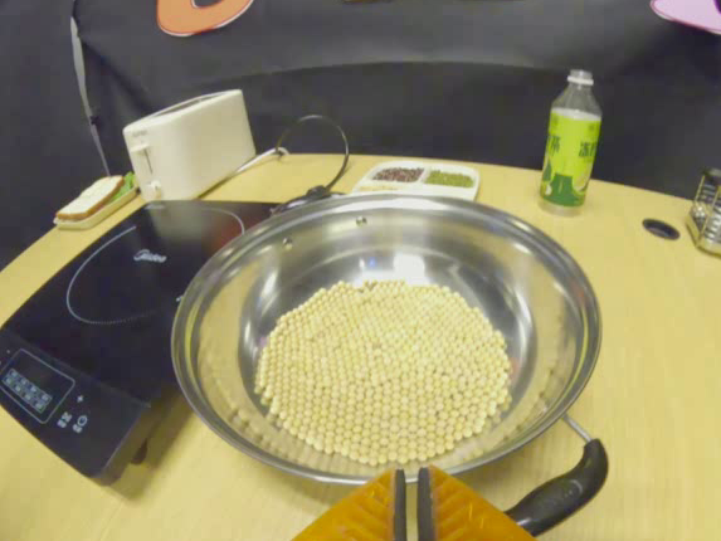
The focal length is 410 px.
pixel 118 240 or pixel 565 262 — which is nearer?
pixel 565 262

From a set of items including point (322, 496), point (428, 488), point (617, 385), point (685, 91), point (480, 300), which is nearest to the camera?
point (428, 488)

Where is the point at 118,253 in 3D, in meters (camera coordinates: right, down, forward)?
(-0.268, -0.029, 0.394)

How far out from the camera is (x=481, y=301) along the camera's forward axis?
1.013ft

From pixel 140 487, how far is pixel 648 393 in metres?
0.38

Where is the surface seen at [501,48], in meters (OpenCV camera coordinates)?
(0.237, -0.472, 0.608)

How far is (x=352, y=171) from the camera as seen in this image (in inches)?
25.51

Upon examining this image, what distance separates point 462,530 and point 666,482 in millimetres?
195

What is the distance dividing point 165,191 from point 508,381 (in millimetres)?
572

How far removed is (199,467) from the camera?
0.23 metres

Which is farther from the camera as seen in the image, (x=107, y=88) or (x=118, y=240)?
(x=107, y=88)

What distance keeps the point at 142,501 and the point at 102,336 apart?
5.94 inches

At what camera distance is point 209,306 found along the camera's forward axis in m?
0.28

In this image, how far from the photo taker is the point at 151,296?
1.047 ft

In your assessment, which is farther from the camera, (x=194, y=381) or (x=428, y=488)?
(x=194, y=381)

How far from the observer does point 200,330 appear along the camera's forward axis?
25.9cm

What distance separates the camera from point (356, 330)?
12.04 inches

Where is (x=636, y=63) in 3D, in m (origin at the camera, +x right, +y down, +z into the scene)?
(0.473, -0.453, 0.518)

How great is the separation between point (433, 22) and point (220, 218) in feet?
1.88

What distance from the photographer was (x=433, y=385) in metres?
0.26

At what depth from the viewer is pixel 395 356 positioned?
11.03 inches

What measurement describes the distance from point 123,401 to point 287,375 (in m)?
0.12

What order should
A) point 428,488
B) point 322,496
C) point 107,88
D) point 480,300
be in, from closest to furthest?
point 428,488 → point 322,496 → point 480,300 → point 107,88
